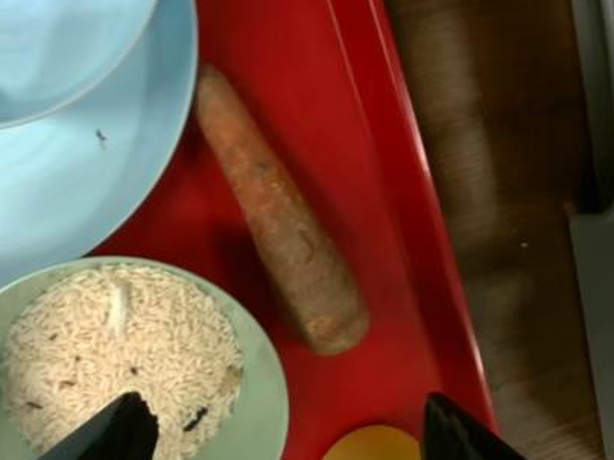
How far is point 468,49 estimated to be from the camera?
0.727ft

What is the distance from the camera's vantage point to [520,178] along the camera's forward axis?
238mm

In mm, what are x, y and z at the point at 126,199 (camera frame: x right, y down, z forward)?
(-66, -11, 179)

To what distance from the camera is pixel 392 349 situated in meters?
0.24

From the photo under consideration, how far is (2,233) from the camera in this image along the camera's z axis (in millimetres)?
181

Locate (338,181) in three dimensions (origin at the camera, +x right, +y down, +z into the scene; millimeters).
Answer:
(13, -21, 215)

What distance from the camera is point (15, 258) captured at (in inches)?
7.04

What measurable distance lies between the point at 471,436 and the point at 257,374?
0.438 feet

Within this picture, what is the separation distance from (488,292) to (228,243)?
0.13 meters

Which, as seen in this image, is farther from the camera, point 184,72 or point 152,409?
point 152,409

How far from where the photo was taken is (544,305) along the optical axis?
0.834 ft

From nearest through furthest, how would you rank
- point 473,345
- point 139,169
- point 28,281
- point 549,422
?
point 28,281 → point 139,169 → point 473,345 → point 549,422

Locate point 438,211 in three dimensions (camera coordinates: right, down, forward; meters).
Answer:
(0.056, -0.008, 0.212)

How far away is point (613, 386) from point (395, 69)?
0.654 feet

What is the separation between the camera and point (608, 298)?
0.24m

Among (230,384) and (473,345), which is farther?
(473,345)

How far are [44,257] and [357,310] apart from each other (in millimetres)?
120

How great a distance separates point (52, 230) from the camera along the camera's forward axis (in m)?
0.18

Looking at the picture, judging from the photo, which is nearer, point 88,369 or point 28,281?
point 28,281

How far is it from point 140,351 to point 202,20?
132 millimetres

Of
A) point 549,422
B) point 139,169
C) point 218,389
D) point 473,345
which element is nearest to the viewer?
point 139,169

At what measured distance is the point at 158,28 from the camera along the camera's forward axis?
175 mm

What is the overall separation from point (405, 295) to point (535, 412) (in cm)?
10.7
